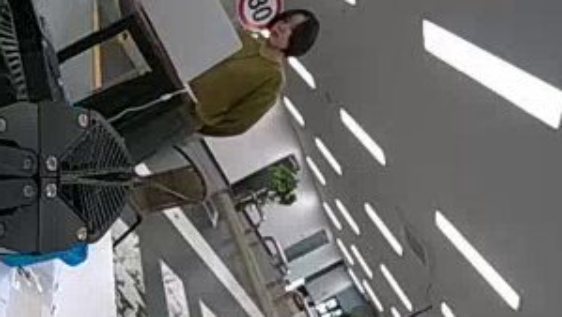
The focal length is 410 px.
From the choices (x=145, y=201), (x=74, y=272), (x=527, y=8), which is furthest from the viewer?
(x=527, y=8)

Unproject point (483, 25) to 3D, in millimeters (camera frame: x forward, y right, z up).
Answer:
(2728, 1306, 861)

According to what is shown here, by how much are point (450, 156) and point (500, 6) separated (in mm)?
1721

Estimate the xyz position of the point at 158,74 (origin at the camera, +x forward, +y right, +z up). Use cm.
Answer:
(137.9, -41.7, 28.7)

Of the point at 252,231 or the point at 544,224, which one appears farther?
the point at 252,231

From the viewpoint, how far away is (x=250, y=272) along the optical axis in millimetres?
7323

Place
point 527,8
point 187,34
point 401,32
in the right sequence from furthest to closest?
point 401,32 → point 527,8 → point 187,34

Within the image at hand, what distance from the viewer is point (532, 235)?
3263 mm

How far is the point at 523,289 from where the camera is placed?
3.791m

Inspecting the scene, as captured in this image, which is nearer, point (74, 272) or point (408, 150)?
point (74, 272)

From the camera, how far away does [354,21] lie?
4.615m

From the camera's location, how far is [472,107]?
3.256 metres

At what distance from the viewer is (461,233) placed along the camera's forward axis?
445.7 centimetres

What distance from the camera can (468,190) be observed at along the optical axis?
3.923 m

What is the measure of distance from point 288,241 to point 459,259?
4050 millimetres

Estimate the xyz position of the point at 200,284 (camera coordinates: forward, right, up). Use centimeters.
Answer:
(403.4, -82.0, -127.4)

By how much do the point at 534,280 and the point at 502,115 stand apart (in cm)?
159.4

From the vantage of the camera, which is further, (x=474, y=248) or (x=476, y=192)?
(x=474, y=248)

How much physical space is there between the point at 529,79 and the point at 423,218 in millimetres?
3195

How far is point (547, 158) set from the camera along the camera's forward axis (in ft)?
8.859

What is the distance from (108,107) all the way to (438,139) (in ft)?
10.992

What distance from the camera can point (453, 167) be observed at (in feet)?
13.058

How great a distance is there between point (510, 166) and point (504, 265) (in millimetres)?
1316
